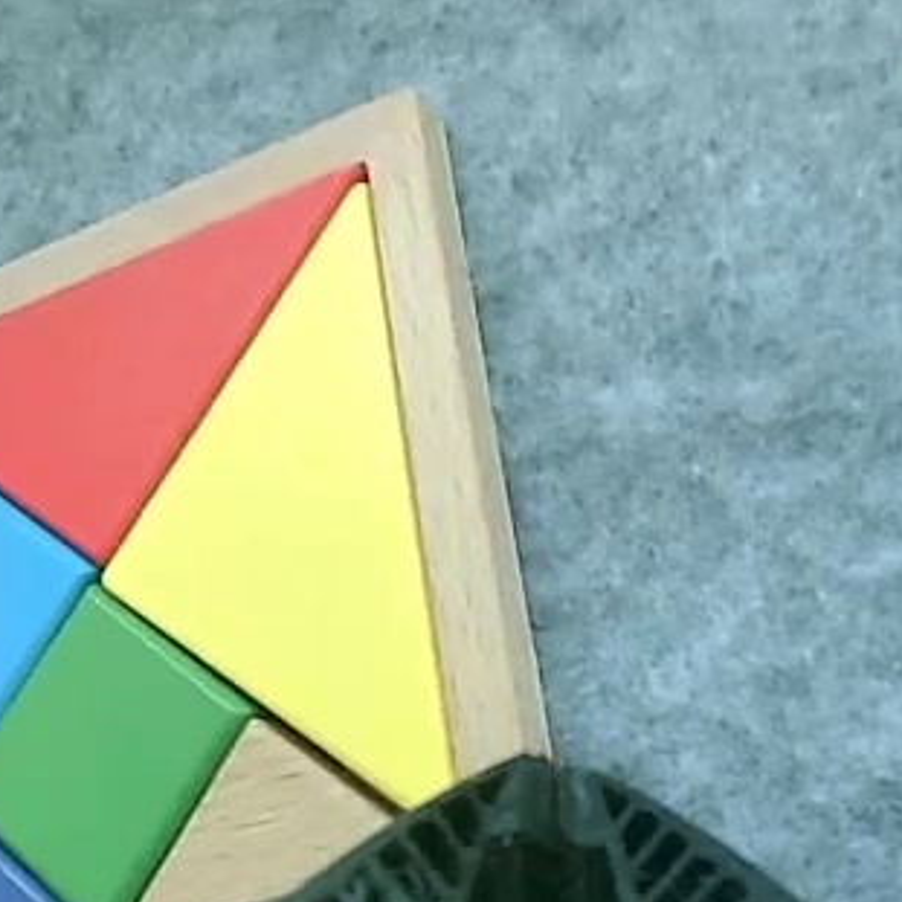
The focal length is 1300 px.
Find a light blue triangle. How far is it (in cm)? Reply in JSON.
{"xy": [21, 575], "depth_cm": 18.6}
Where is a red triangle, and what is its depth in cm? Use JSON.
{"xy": [73, 392], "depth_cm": 19.2}
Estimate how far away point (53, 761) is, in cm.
17.5
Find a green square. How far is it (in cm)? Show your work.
Pixel: (105, 749)
Edge pixels: (31, 868), (176, 647)
Size in the image = √((176 − 31)² + (868 − 647)²) = 264 px
Actual size ≈ 3.4 cm
Distance = focal length × actual size / size in the image = 1300 × 3.4 / 264 = 16.7 cm
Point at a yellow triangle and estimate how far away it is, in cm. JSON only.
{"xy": [274, 558], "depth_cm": 17.2}
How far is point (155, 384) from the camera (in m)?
0.19
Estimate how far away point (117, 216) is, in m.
0.20
